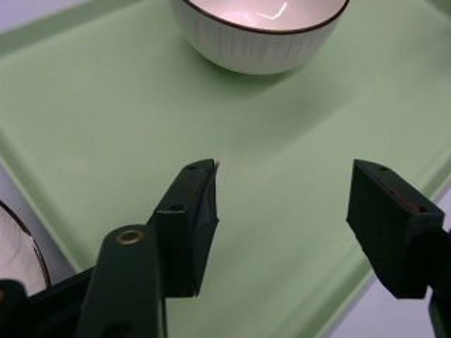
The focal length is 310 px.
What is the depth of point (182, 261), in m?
0.077
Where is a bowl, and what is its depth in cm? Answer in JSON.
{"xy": [258, 34], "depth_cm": 16.1}
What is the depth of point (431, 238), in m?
0.073
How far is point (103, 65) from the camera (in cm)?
21.3
